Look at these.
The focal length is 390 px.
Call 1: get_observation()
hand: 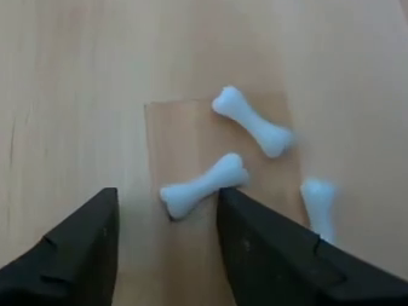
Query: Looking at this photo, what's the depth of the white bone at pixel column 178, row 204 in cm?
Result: 11.0
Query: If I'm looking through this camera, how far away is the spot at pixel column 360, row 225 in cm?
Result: 11.6
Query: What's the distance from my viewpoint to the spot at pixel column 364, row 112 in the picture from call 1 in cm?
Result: 12.6
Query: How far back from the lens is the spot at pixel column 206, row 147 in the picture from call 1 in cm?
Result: 11.7
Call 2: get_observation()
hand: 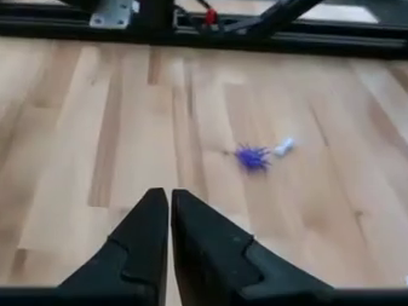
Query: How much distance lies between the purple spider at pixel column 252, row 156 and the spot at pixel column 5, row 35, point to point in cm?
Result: 36.5
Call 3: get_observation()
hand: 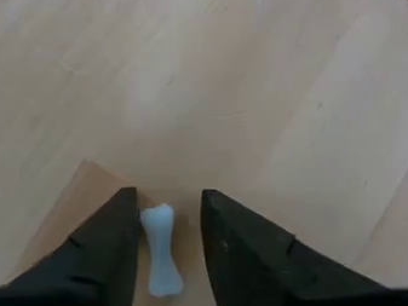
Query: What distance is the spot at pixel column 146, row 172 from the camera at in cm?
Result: 9.7
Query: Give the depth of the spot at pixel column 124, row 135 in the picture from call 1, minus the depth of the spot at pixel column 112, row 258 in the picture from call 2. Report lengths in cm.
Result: 5.0
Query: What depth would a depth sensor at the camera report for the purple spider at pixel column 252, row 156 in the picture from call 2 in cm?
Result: 37.4
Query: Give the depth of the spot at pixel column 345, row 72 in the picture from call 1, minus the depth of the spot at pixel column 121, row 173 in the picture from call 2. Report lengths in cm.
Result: -20.9
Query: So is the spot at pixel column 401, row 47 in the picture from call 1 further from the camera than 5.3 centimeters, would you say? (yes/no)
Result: Yes
